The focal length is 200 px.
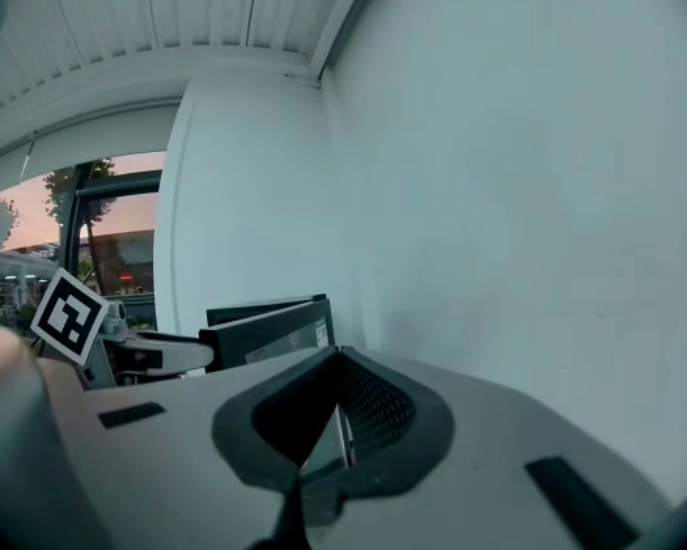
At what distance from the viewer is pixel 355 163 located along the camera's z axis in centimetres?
98.6

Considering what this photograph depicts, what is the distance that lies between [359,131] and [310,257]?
74.3 cm

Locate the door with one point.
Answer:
(266, 331)

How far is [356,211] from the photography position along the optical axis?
0.99 m

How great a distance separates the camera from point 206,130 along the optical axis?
2.781ft

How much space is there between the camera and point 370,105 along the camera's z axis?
0.78 metres

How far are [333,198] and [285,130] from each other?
1.839 ft

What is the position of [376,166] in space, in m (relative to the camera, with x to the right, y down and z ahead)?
(0.156, -0.504, 0.835)

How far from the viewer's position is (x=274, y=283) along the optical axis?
0.96 m

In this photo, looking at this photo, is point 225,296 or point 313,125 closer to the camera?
point 225,296

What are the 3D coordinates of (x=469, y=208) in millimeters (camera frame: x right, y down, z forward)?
(361, -182, 488)

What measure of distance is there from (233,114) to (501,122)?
1404 mm

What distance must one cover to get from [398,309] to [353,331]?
35.7 cm

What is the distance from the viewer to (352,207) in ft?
3.26

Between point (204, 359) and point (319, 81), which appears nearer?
point (204, 359)

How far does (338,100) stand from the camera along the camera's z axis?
1.06 m

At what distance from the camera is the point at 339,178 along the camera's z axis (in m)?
1.08

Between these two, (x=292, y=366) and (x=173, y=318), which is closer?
(x=292, y=366)
